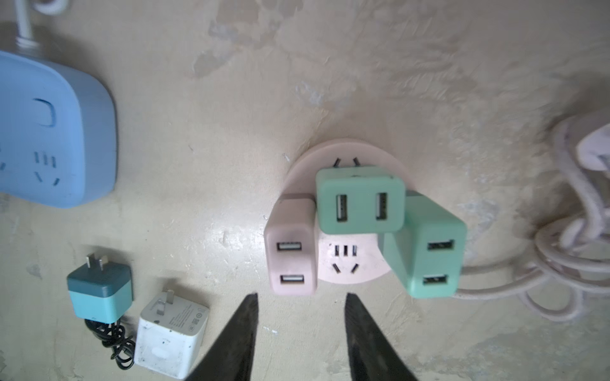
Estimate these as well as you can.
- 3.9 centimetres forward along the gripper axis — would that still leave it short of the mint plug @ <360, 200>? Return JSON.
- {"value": false}
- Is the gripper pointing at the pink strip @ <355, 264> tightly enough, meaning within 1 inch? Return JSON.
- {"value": false}
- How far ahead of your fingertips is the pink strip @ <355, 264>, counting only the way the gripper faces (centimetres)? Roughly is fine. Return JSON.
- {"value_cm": 6}
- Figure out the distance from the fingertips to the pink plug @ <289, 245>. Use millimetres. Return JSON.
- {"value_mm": 28}
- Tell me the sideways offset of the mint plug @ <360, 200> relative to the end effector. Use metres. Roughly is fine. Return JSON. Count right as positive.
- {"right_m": 0.03}
